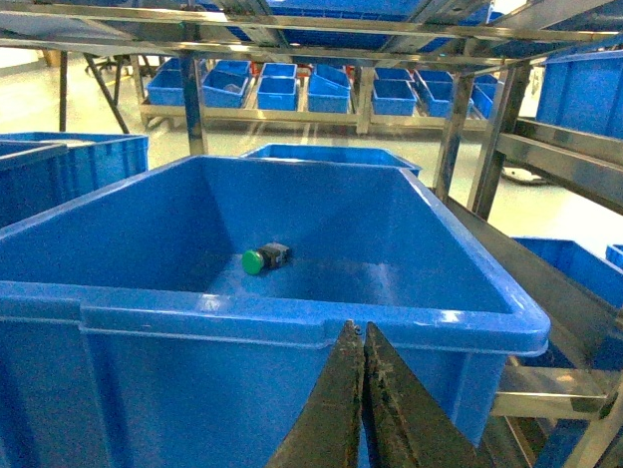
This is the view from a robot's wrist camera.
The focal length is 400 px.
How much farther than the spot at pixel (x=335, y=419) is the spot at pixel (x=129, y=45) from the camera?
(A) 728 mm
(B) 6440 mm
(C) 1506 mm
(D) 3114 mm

(A) 728 mm

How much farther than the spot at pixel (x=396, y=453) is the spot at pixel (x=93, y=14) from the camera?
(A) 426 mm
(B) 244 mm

(A) 426 mm

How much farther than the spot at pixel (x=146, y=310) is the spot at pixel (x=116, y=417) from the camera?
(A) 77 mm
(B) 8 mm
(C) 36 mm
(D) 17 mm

(C) 36 mm

